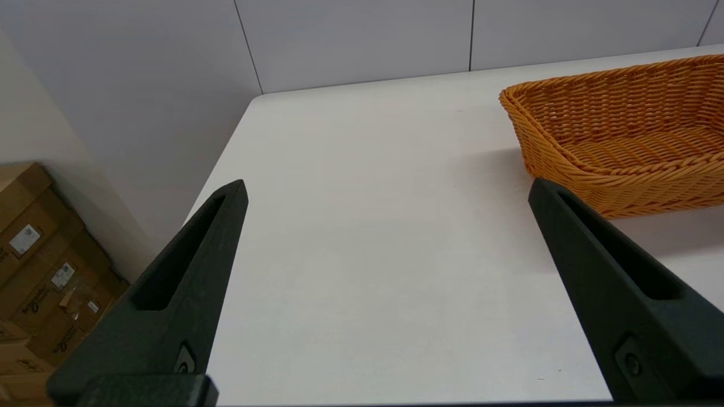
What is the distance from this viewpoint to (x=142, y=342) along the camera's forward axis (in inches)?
2.65

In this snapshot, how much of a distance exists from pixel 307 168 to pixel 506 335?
31.9 cm

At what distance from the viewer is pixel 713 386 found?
0.201ft

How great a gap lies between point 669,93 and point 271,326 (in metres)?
0.556

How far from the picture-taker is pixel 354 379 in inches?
11.54

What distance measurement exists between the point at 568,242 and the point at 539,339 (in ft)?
0.798

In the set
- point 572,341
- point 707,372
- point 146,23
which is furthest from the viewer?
point 146,23

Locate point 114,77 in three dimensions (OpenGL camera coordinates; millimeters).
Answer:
(-438, 222, -668)

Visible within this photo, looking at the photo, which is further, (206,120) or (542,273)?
(206,120)

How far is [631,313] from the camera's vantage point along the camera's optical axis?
0.247 ft

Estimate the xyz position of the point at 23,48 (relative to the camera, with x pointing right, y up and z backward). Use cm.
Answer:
(-56.3, 25.9, -63.2)

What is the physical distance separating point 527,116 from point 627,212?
0.142 m

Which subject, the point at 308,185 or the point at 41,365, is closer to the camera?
the point at 308,185

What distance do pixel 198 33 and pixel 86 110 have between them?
0.279m

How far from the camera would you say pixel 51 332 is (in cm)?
84.0

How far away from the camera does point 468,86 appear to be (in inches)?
25.61

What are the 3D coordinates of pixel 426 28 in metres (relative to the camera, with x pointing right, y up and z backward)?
(0.109, 0.297, -0.636)

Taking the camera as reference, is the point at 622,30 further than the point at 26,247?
No

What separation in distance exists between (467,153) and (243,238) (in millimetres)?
305

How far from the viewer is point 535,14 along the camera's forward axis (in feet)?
2.064

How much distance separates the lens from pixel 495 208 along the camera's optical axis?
0.421 m

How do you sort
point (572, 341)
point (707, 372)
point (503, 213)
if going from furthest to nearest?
point (503, 213) → point (572, 341) → point (707, 372)

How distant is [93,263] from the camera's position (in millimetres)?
961
